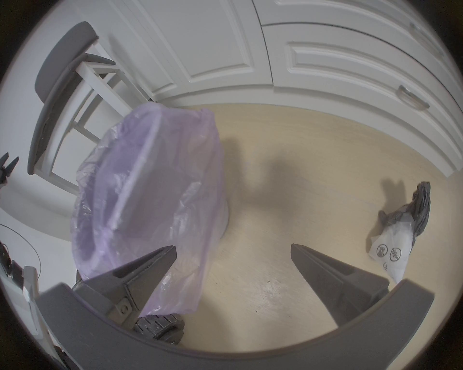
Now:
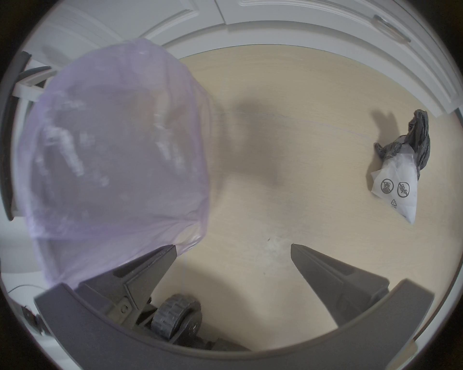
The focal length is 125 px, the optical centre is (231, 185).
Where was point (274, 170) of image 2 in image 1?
[287, 224]
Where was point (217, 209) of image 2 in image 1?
[230, 244]
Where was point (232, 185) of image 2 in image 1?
[249, 227]
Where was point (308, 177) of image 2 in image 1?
[314, 234]
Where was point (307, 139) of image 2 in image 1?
[320, 202]
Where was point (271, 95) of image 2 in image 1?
[297, 159]
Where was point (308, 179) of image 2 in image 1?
[314, 236]
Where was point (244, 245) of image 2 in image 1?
[245, 281]
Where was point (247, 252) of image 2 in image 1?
[246, 288]
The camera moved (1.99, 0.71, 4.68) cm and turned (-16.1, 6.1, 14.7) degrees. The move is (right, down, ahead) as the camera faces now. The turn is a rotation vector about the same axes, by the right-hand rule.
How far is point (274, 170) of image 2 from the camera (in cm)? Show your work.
Match in image 1: (287, 224)
Lens distortion: small
Corrected for the turn = (287, 224) rotated by (16.1, -6.1, -14.7) degrees = (273, 175)
Parallax in y = 175 − 170 = 5 px, too small to triangulate
Depth by eye ≈ 21.3 cm
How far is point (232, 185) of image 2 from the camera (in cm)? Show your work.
Match in image 1: (249, 227)
Lens distortion: small
Corrected for the turn = (249, 227) rotated by (16.1, -6.1, -14.7) degrees = (240, 187)
Parallax in x = 240 − 232 = 8 px, too small to triangulate
Depth by eye ≈ 23.5 cm
